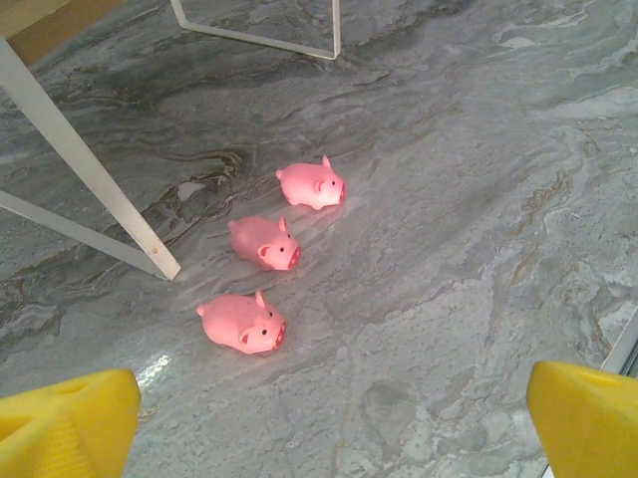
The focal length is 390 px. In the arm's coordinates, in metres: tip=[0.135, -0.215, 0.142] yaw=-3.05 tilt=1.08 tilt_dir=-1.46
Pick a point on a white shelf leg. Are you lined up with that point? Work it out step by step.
White shelf leg: at (23, 89)
Going straight down, the gripper lands at: (340, 460)
Error right in the picture ≈ -0.114 m
Error up in the picture ≈ 0.104 m
Picture right, in the arm's axes = (cos(yaw), sin(yaw)) = (cos(-3.05), sin(-3.05)) = (-0.996, -0.091)
Picture up, in the arm's axes = (-sin(yaw), cos(yaw)) = (0.091, -0.996)
Move = error right × picture right + error up × picture up = -0.114 × (-0.996, -0.091) + 0.104 × (0.091, -0.996) = (0.123, -0.093) m
New position = tip + move = (0.135, -0.215) + (0.123, -0.093) = (0.258, -0.308) m
Length of the move = √(0.123² + (-0.093)²) = 0.154 m
Lined up (within 0.02 m)? 0.154 ≥ 0.02, so no
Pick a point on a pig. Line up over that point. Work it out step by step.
Pig: at (313, 184)
Going straight down, the gripper lands at: (340, 460)
Error right in the picture ≈ -0.016 m
Error up in the picture ≈ 0.167 m
Picture right, in the arm's axes = (cos(yaw), sin(yaw)) = (cos(-3.05), sin(-3.05)) = (-0.996, -0.091)
Picture up, in the arm's axes = (-sin(yaw), cos(yaw)) = (0.091, -0.996)
Move = error right × picture right + error up × picture up = -0.016 × (-0.996, -0.091) + 0.167 × (0.091, -0.996) = (0.031, -0.165) m
New position = tip + move = (0.135, -0.215) + (0.031, -0.165) = (0.166, -0.380) m
Length of the move = √(0.031² + (-0.165)²) = 0.168 m
Lined up to begin with (within 0.02 m)? 0.168 ≥ 0.02, so no
